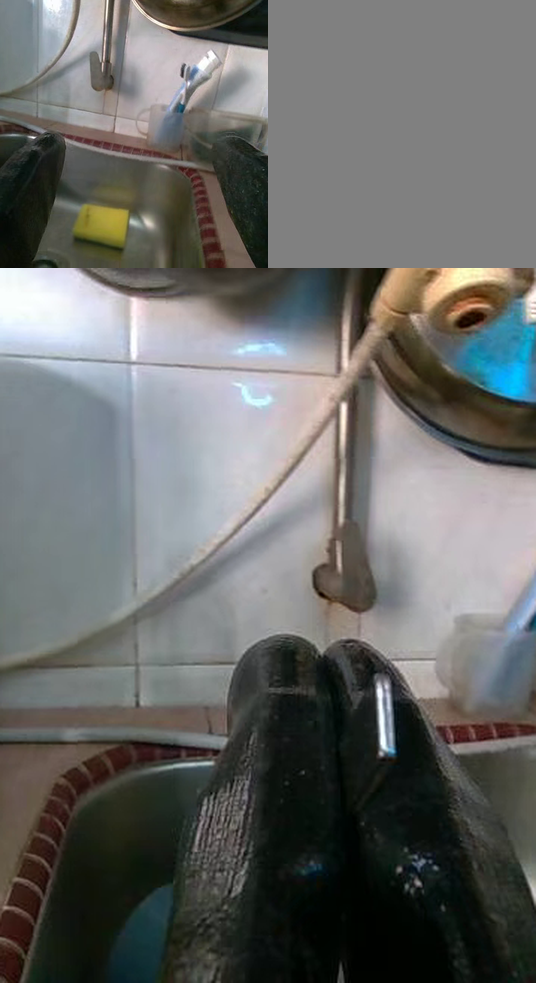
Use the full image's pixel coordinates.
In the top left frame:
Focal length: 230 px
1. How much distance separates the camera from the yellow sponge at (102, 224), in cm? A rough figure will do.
41
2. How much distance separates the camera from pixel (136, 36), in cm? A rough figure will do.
44
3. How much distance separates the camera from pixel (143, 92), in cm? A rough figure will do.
47
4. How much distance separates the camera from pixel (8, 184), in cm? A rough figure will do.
6
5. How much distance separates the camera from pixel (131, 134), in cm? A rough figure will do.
50
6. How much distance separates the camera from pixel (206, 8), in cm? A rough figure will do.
35
